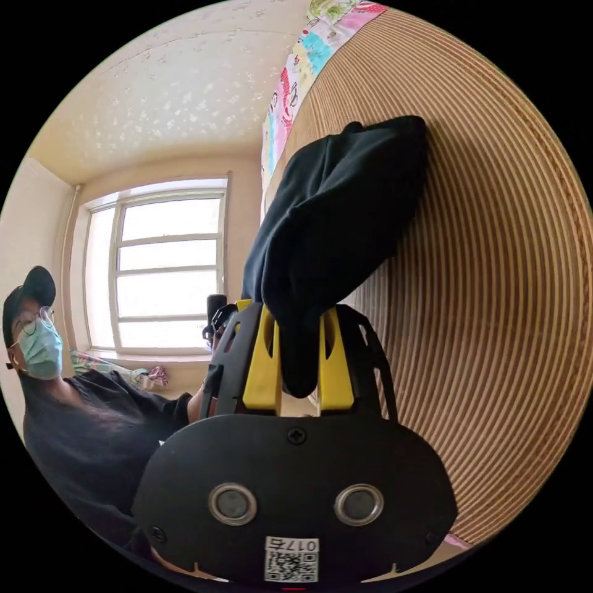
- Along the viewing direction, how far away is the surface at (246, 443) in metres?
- 0.041 m.
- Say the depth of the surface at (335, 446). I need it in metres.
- 0.041 m.
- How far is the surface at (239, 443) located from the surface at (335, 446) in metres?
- 0.029 m.
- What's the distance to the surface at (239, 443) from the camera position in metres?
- 0.041 m.
